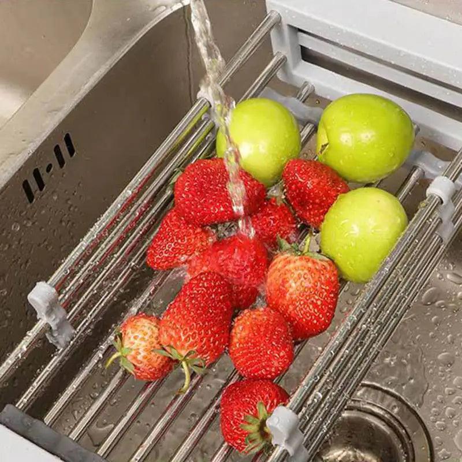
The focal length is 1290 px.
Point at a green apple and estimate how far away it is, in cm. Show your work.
Pixel: (364, 137)
Edges: (317, 138), (413, 135)
Size in the image = sqrt((413 - 317)**2 + (138 - 135)**2) = 96 px
Physical size ~ 6.4 cm
Distance from the camera = focal length * physical size / size in the image = 1290 * 6.4 / 96 = 86.0 cm
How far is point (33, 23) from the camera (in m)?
1.109
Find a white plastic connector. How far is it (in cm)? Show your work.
Pixel: (51, 313)
Edges: (37, 282), (67, 345)
Size in the image = sqrt((67 - 37)**2 + (345 - 282)**2) = 70 px
Physical size ~ 4.3 cm
Distance from the camera = focal length * physical size / size in the image = 1290 * 4.3 / 70 = 79.2 cm
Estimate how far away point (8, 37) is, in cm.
112.9
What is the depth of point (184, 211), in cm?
85.0
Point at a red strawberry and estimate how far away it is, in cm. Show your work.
Pixel: (198, 323)
Edges: (181, 390), (213, 272)
Size in the image = sqrt((213 - 181)**2 + (390 - 272)**2) = 122 px
Physical size ~ 7.6 cm
Distance from the camera = focal length * physical size / size in the image = 1290 * 7.6 / 122 = 80.4 cm
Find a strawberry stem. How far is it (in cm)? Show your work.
Pixel: (186, 377)
Edges: (184, 392), (186, 361)
Size in the image = sqrt((186 - 184)**2 + (392 - 361)**2) = 31 px
Physical size ~ 2.0 cm
Distance from the camera = focal length * physical size / size in the image = 1290 * 2.0 / 31 = 83.2 cm
